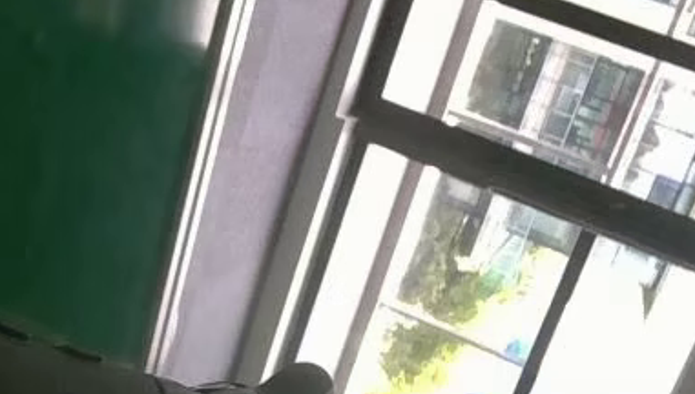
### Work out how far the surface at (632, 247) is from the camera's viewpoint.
About 2.65 metres.

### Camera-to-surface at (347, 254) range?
Its depth is about 3.07 metres.

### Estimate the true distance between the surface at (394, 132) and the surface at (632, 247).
My estimate is 0.96 metres.

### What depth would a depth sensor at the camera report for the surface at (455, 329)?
I'd estimate 2.91 metres.

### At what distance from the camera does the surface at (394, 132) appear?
I'd say 2.97 metres.

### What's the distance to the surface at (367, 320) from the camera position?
The camera is 3.05 metres from the surface at (367, 320).

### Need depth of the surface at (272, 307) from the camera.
Around 3.04 metres.

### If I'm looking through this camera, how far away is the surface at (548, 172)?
I'd say 2.76 metres.

